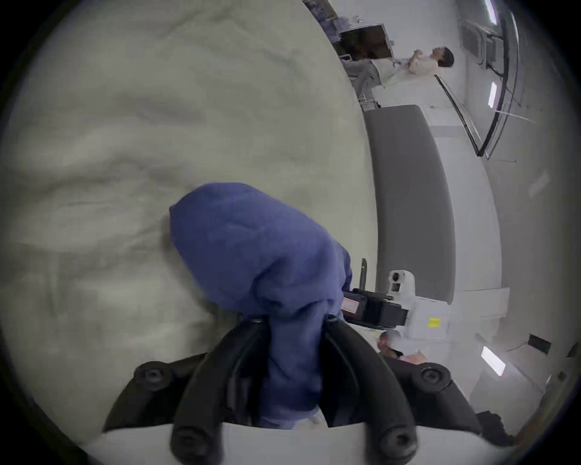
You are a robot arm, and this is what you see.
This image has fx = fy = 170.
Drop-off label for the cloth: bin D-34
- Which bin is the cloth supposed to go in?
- Bin D-34
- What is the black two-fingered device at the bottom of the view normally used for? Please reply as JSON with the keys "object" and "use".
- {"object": "gripper", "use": "grasping and holding items"}
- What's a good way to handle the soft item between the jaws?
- Keep a gentle but firm pinch on the fabric and lift it slowly so it doesn't slip or snag.
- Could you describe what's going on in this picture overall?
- A black gripper is holding a bunched-up piece of blue-purple cloth over a wide, pale, slightly wrinkled surface. The fisheye view also takes in a grey panel, some white equipment and people in a bright indoor room in the background.
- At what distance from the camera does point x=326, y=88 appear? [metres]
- 0.325m
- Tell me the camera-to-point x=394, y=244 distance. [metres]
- 0.890m
